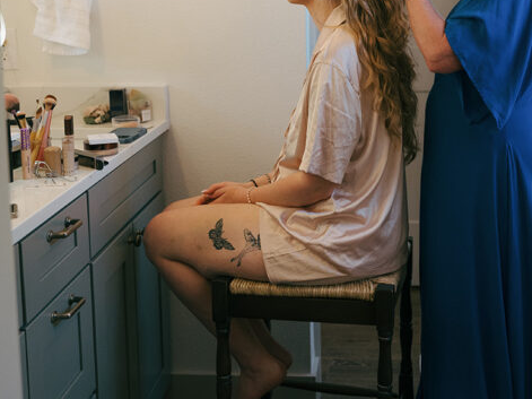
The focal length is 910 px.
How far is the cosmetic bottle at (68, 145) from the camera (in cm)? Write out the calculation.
Opposite edges: (67, 114), (69, 175)
Physical span ≈ 13.0 cm
Span in the image = √((69 − 67)² + (175 − 114)²) = 61 px
Depth = focal length × physical span / span in the image = 910 × 13.0 / 61 = 193.9 cm
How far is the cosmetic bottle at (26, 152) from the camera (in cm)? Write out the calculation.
Opposite edges: (24, 117), (27, 179)
Physical span ≈ 13.1 cm
Span in the image = √((27 − 24)² + (179 − 117)²) = 62 px
Depth = focal length × physical span / span in the image = 910 × 13.1 / 62 = 192.3 cm
